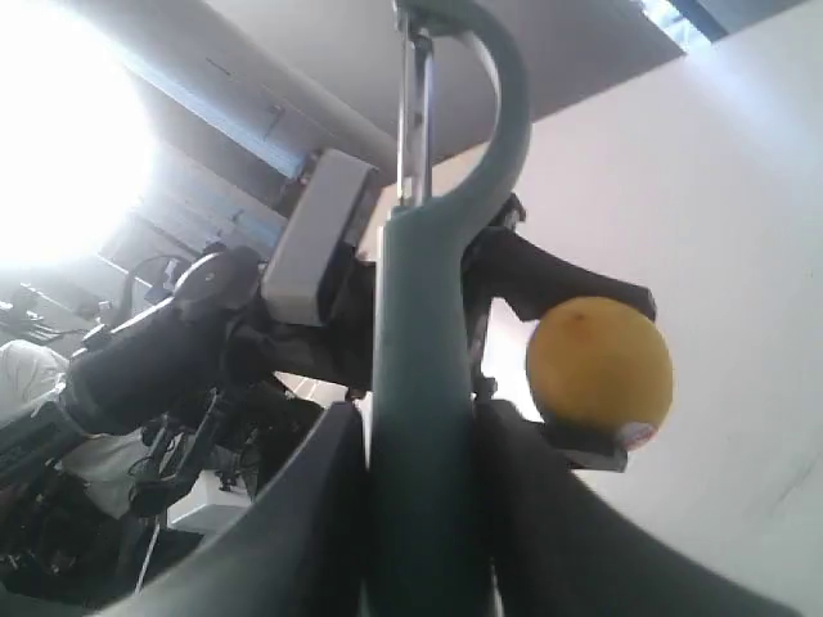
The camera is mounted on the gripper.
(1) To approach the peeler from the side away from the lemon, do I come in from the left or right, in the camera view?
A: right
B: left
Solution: B
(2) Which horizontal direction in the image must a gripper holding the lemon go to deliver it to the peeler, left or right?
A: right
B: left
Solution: B
